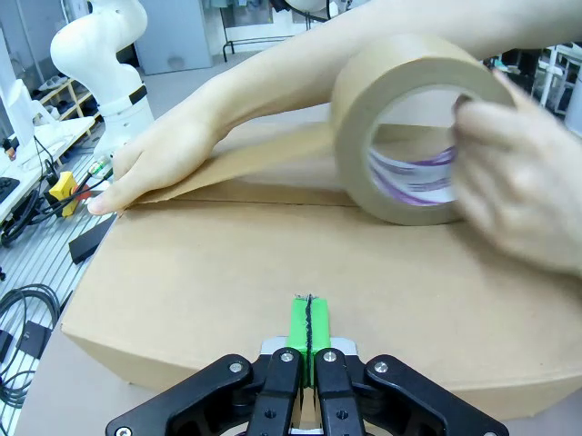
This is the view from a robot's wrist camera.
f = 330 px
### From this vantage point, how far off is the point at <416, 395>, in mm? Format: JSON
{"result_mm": 82}

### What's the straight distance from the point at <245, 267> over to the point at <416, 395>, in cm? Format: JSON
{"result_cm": 13.4}

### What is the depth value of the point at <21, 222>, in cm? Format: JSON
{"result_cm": 58.0}

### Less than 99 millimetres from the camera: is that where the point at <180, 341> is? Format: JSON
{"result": false}

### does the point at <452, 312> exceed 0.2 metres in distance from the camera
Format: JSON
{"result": false}

